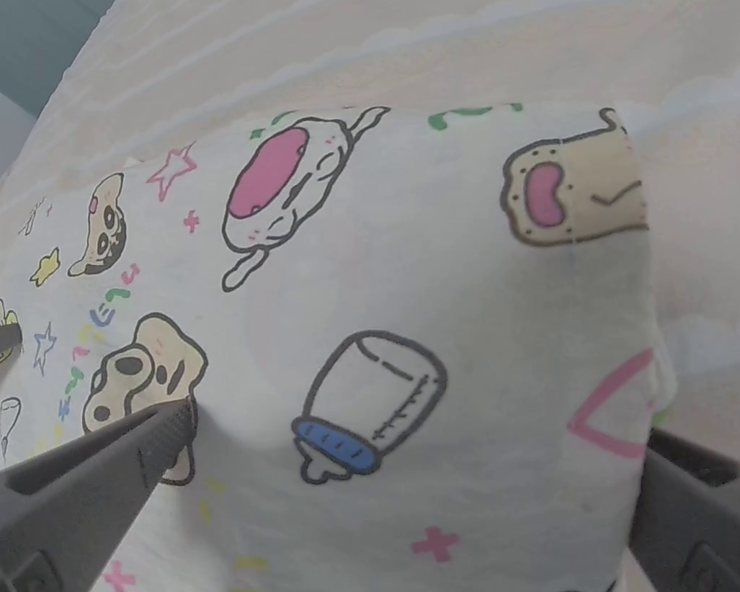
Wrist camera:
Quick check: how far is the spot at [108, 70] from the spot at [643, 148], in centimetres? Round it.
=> About 51 centimetres
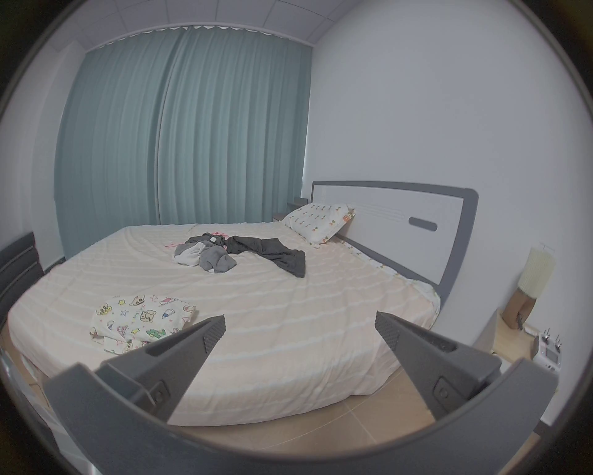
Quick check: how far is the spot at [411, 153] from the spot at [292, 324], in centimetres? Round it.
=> About 95 centimetres
